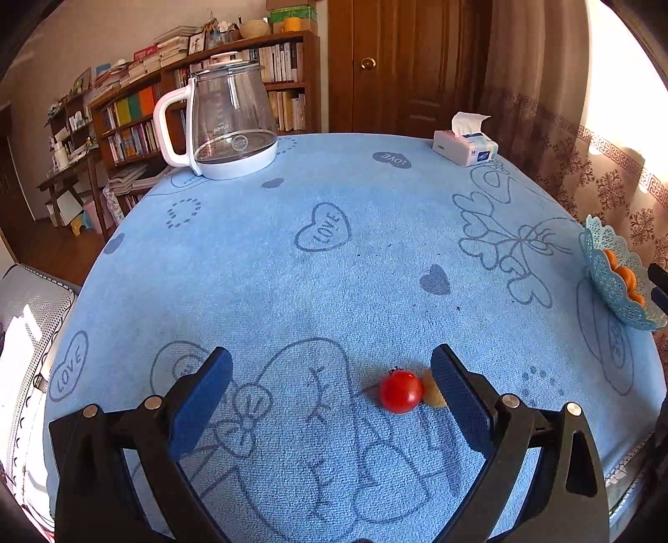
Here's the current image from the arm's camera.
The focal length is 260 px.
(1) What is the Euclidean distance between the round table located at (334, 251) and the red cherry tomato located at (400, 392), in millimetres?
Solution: 149 millimetres
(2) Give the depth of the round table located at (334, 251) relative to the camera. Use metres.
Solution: 0.248 metres
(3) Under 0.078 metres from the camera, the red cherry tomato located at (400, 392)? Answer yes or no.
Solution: no
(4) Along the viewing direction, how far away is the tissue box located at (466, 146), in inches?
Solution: 15.3 inches
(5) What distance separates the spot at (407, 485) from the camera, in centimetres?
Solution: 10.8 centimetres
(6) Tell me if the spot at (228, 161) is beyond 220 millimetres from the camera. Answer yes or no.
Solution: yes
